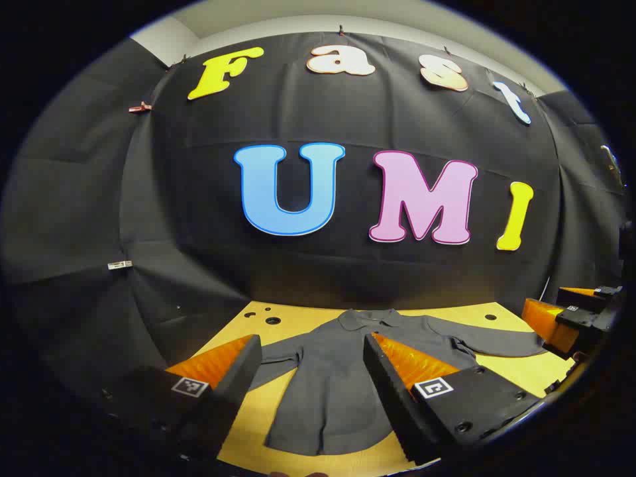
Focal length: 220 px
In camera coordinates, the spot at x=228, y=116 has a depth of 0.549 m.
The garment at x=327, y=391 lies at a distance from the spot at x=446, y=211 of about 0.630 m.
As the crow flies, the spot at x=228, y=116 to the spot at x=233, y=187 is 0.286 m.
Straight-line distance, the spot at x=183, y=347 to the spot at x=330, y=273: 0.721 m.
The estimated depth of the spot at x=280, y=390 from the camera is 0.342 m.
